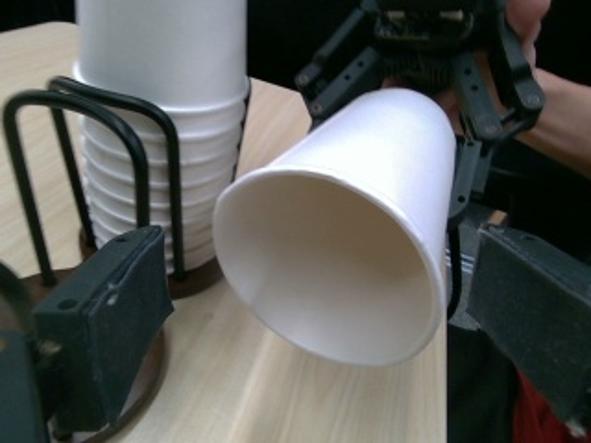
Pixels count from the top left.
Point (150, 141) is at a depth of 0.188 m.
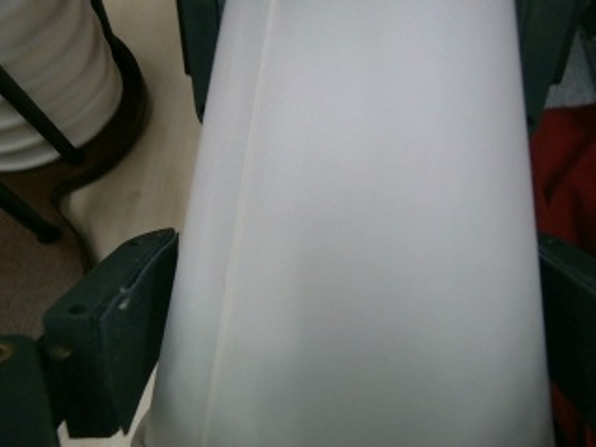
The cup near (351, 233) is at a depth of 0.057 m.
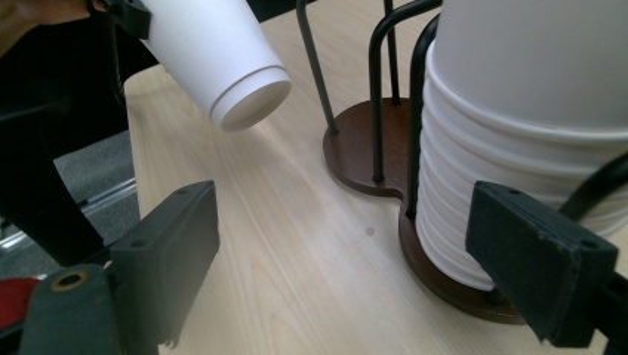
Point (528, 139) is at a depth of 0.093 m.
